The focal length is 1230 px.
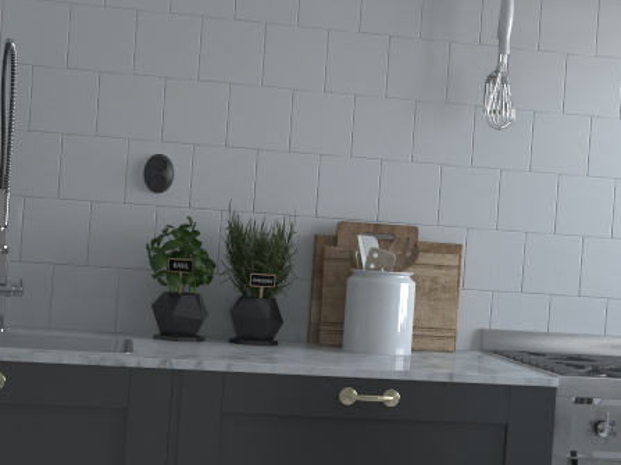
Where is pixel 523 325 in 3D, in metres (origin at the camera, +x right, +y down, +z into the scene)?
(0.58, 0.26, 3.36)

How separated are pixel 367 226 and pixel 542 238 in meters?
0.50

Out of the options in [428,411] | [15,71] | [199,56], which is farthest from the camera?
[199,56]

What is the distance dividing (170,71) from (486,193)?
91cm

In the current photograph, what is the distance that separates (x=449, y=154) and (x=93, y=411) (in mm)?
1257

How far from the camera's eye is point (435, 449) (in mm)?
2704

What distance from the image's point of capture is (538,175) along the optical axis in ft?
11.1

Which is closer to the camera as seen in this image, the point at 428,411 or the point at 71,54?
the point at 428,411

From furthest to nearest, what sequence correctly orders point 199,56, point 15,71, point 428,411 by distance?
point 199,56
point 15,71
point 428,411

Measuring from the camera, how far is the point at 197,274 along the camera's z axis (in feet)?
10.2

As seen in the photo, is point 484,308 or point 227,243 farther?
point 484,308

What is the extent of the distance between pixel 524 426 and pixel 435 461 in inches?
8.4

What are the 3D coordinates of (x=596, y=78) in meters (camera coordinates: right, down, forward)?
(0.79, -0.43, 3.39)

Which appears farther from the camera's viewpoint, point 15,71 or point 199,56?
point 199,56

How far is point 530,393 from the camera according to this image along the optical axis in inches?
107

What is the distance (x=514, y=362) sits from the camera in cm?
304

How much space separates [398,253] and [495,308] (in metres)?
0.34

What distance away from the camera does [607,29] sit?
11.2ft

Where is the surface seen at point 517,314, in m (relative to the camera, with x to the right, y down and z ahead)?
(0.57, 0.23, 3.36)

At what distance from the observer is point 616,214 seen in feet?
11.2

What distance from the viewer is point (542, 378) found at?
2725 mm

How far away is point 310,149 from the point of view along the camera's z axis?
3.27 metres

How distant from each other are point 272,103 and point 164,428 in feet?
3.34
